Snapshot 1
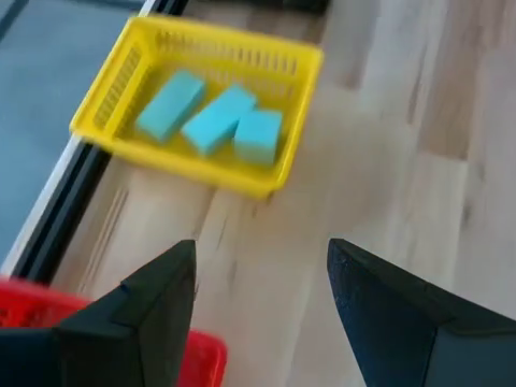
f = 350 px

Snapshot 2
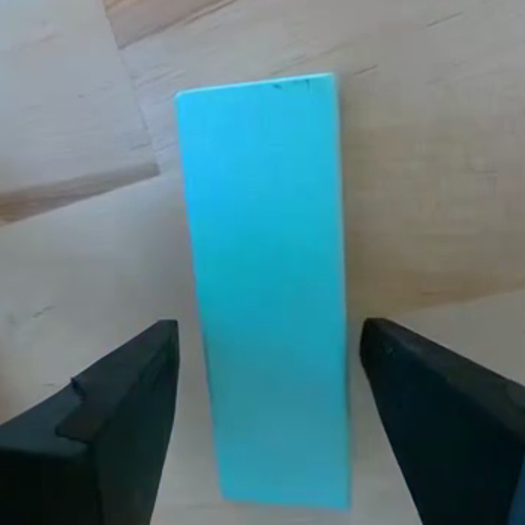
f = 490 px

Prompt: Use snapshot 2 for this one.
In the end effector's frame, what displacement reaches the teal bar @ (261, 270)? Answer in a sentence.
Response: Move 0.5 cm to the left, 2.2 cm up and 1.2 cm back.

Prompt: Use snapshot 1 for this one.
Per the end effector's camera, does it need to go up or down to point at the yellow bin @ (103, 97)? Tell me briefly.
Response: In the picture, up.

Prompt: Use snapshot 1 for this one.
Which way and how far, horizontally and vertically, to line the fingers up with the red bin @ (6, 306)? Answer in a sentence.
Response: You'd go 15.8 cm to the left and 8.8 cm down.

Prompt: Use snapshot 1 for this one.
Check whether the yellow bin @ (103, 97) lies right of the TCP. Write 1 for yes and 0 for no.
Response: 0

